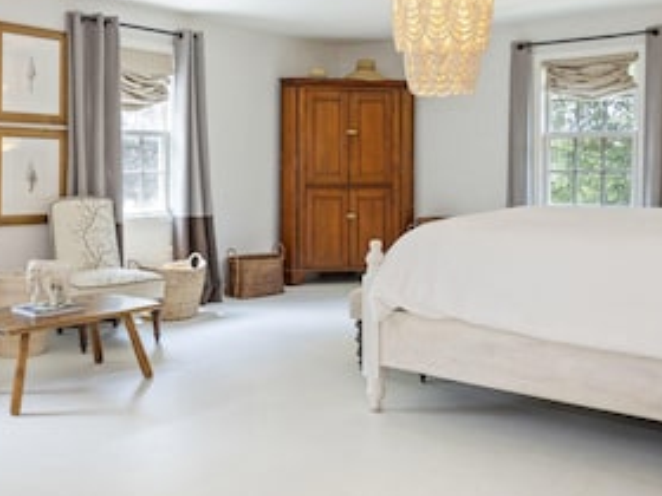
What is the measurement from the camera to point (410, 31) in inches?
169

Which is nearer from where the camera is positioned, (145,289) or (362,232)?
(145,289)

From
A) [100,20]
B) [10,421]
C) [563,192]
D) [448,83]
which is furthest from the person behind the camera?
[563,192]

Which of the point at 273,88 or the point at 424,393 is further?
the point at 273,88

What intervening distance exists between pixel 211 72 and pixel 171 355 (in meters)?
2.80

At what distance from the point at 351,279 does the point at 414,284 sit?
417 centimetres

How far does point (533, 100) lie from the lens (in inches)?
266

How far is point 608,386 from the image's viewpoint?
3.18m

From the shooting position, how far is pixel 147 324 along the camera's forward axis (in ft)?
18.7

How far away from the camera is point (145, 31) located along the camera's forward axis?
598 centimetres

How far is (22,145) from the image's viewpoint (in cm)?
526

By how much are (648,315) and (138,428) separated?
208 centimetres

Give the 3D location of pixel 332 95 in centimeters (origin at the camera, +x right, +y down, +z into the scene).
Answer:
(0, -139, 725)

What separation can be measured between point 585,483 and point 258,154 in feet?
15.5

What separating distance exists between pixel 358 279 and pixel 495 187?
159 centimetres

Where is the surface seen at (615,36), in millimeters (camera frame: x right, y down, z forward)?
(2170, -1634, 6245)

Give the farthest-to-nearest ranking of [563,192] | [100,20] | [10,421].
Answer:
[563,192] > [100,20] > [10,421]

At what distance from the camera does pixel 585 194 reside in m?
6.67

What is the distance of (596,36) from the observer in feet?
20.8

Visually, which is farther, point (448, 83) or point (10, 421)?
point (448, 83)

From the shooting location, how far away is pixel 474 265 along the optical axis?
3.54m

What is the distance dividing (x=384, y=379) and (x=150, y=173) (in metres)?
3.24

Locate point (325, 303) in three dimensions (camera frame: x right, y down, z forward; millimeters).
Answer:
(-62, 431, 6598)
